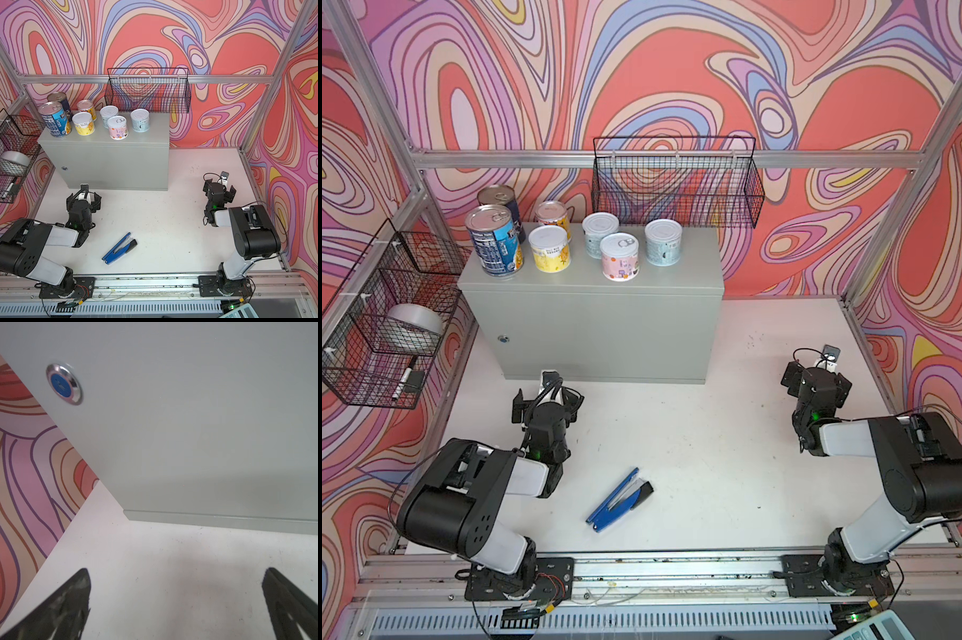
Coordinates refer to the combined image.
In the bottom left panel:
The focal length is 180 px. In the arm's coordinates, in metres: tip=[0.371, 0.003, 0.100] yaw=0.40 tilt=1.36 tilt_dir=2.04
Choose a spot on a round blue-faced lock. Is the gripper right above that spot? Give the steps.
Round blue-faced lock: pixel (63, 383)
Where the gripper would land: (207, 628)
Offset right in the image ≈ -0.060 m
Offset up in the image ≈ 0.102 m
Image right, in the arm's axes = (cos(yaw), sin(yaw)) = (cos(0.40), sin(0.40)) = (0.921, 0.389)
Image up, in the arm's axes = (-sin(yaw), cos(yaw)) = (-0.389, 0.921)
Move = offset right · image right + offset up · image up = -0.060 · (0.921, 0.389) + 0.102 · (-0.389, 0.921) = (-0.095, 0.071) m
Target = tip + move = (0.371, 0.003) + (-0.095, 0.071) = (0.276, 0.074) m
Length of the move = √((-0.095)² + 0.071²) = 0.119 m
Lined up (within 0.02 m)? 0.119 ≥ 0.02, so no
